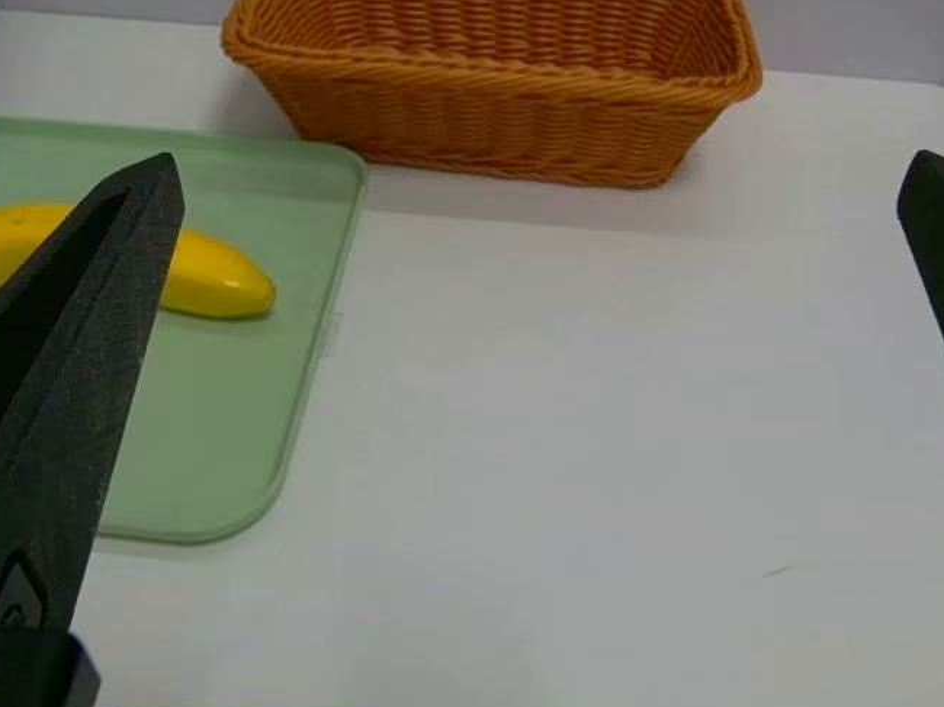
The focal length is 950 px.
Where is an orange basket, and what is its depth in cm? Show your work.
Pixel: (574, 92)
Endpoints: (222, 33), (759, 76)
Size in the image = √((759 − 222)² + (76 − 33)²) = 539 px
Actual size ≈ 28.5 cm
Depth = focal length × actual size ÷ size in the image = 950 × 28.5 ÷ 539 = 50.2 cm
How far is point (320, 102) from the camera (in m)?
0.524
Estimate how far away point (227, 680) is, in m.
0.321
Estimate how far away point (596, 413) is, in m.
0.420
